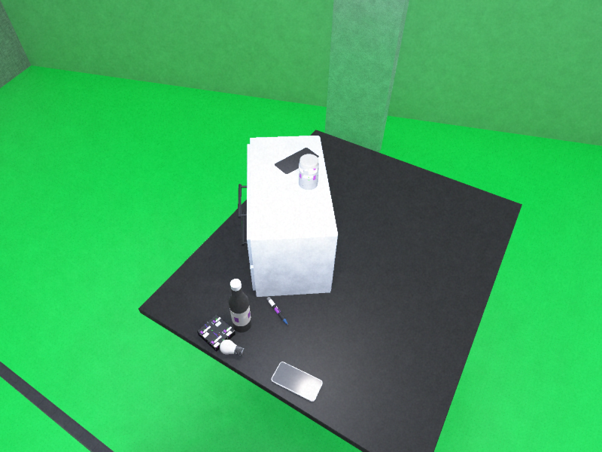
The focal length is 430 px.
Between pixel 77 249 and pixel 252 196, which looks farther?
pixel 77 249

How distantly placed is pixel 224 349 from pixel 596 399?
1.83m

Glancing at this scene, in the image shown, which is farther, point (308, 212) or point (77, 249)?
point (77, 249)

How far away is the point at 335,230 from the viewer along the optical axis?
4.213 ft

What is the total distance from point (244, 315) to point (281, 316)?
0.15 meters

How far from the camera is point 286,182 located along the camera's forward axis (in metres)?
1.42

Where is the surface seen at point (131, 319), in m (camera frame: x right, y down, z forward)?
(-0.893, 0.493, 2.267)

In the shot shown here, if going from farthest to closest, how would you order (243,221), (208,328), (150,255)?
(150,255), (243,221), (208,328)

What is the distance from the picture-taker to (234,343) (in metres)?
1.32

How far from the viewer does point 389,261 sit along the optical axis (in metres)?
1.58

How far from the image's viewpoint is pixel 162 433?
6.208ft

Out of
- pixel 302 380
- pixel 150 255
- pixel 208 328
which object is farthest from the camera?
pixel 150 255

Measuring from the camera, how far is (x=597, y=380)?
6.847ft

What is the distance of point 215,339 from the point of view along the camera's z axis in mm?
1330

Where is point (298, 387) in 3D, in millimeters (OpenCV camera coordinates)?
(-8, 470, 1254)

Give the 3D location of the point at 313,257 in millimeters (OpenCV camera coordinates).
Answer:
(38, 97, 1333)

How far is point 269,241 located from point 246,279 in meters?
0.31

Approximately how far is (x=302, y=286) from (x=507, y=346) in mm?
1357

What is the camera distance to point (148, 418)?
193.4cm

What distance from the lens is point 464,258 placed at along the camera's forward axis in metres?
1.60

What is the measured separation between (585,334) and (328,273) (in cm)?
168.7

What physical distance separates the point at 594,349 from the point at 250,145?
201.6cm

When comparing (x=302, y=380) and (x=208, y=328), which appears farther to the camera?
(x=208, y=328)
